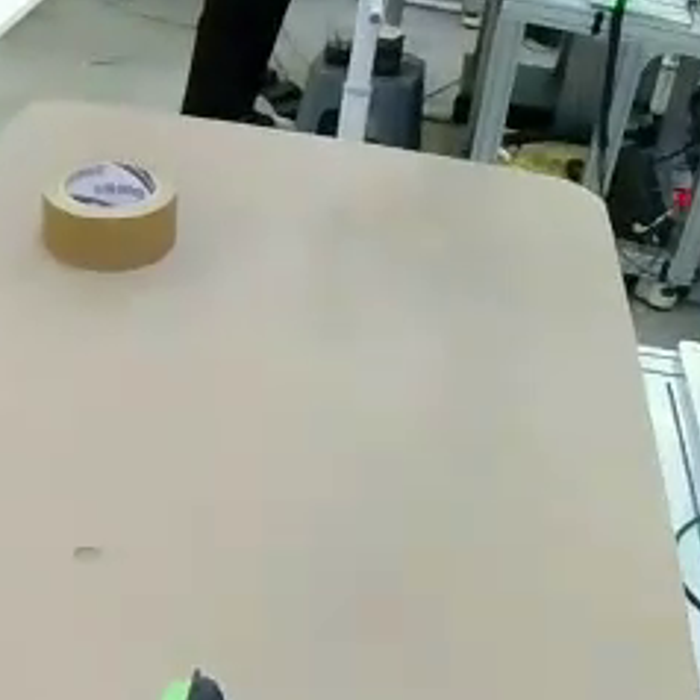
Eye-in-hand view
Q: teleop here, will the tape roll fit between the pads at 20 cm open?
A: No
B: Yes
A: B: Yes
